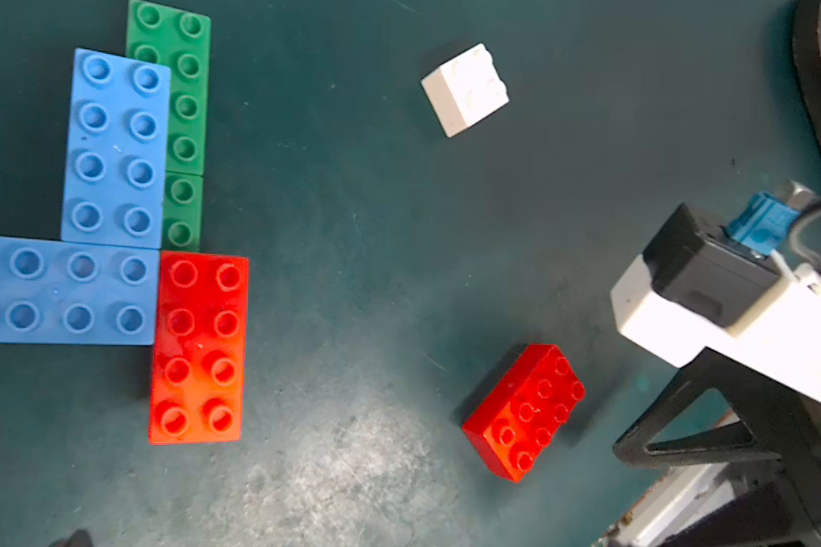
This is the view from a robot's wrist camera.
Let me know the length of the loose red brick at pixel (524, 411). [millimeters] 66
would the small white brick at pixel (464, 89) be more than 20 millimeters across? Yes.
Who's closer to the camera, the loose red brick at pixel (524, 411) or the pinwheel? pinwheel
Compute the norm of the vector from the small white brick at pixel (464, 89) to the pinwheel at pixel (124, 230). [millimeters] 177
